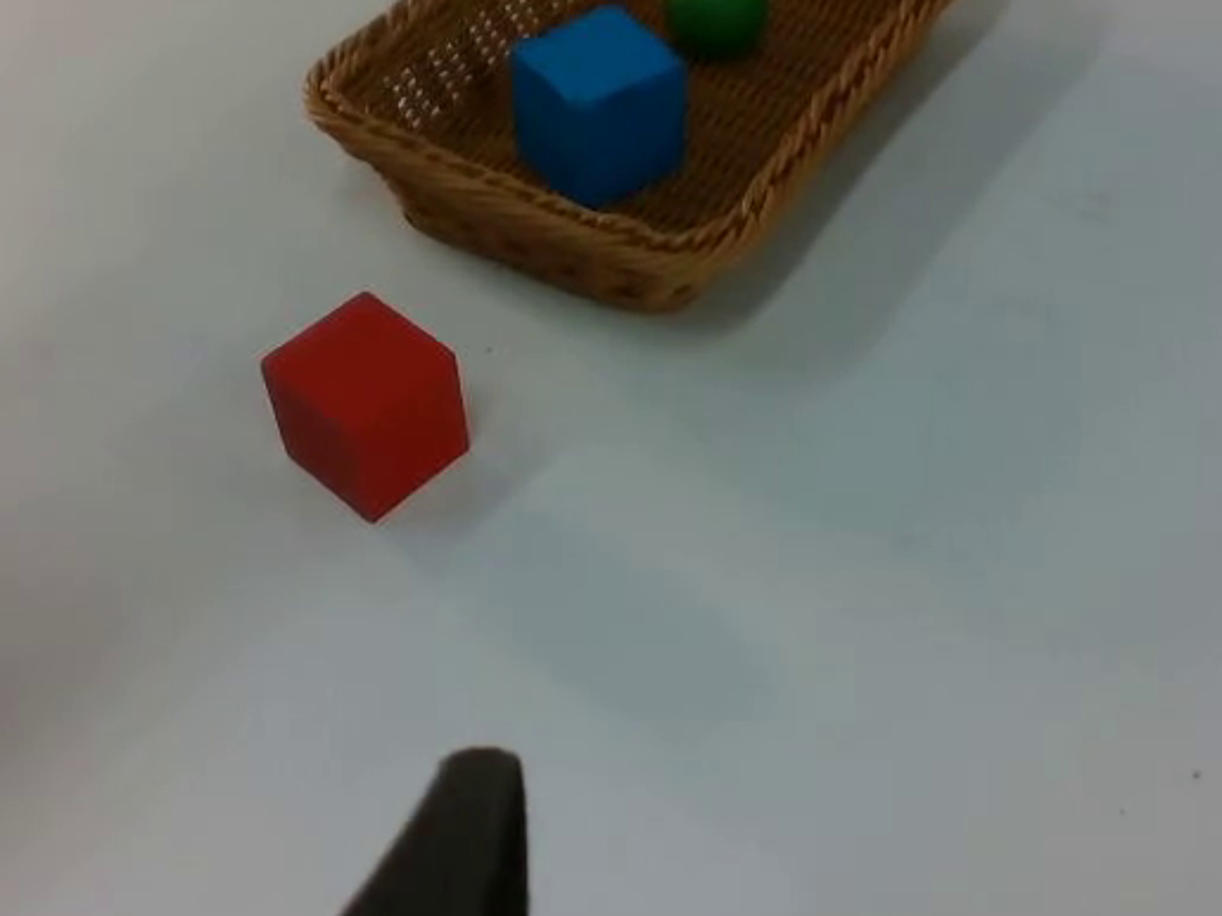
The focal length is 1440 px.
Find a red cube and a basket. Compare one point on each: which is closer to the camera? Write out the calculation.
Red cube: at (368, 406), depth ≈ 47.1 cm
Basket: at (520, 231), depth ≈ 53.2 cm
Compare the depths: 47.1 < 53.2
Closer to the camera: red cube
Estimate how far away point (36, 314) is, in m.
0.576
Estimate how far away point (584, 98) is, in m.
0.541
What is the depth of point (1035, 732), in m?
0.436
